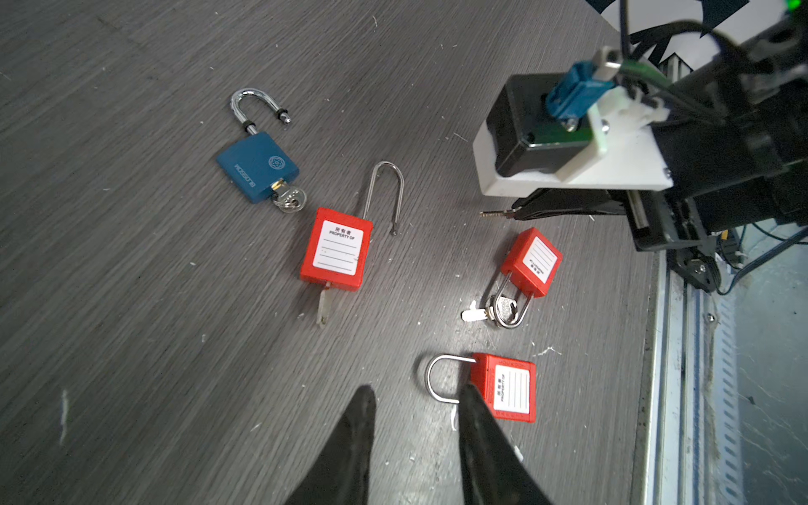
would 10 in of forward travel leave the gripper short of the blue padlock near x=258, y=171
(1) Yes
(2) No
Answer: (2) No
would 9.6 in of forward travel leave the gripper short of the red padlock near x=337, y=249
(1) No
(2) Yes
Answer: (1) No
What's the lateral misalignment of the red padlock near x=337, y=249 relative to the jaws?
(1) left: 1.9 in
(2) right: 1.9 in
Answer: (1) left: 1.9 in
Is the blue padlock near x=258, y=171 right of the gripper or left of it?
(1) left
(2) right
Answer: (1) left
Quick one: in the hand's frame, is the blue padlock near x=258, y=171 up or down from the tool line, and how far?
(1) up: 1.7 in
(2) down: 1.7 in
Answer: (1) up: 1.7 in
